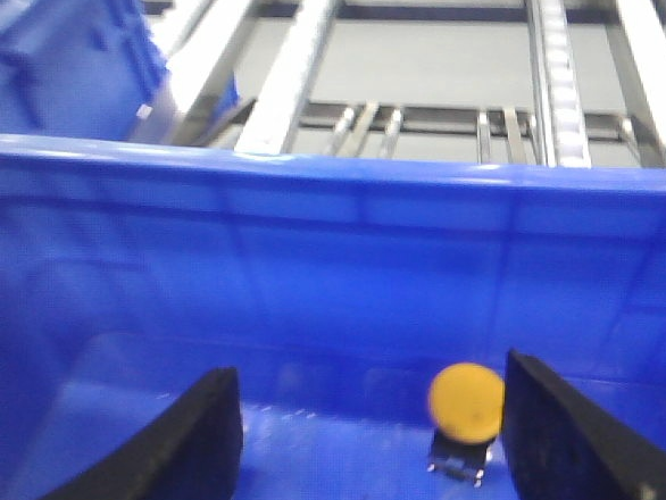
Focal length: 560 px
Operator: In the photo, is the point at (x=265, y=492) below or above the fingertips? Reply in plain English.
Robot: In the photo, the point at (x=265, y=492) is below the fingertips.
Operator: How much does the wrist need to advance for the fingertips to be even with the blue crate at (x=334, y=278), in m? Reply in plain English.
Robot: Moving straight along its axis, the tool tip reaches the level of the blue crate at (x=334, y=278) after 0.184m.
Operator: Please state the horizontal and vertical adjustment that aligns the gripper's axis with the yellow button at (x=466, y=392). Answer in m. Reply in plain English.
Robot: The sideways and vertical offset from the gripper's axis to the yellow button at (x=466, y=392) is 0.047m right and 0.087m down.
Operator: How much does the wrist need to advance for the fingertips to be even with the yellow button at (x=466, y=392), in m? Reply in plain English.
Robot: Moving straight along its axis, the tool tip reaches the level of the yellow button at (x=466, y=392) after 0.129m.
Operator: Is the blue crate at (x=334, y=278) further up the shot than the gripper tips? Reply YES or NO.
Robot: YES.
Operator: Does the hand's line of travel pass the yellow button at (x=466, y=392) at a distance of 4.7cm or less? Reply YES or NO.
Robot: NO
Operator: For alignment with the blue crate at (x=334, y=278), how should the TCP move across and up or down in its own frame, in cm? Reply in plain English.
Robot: The sideways and vertical offset from the gripper's axis to the blue crate at (x=334, y=278) is 1.8cm left and 5.2cm down.
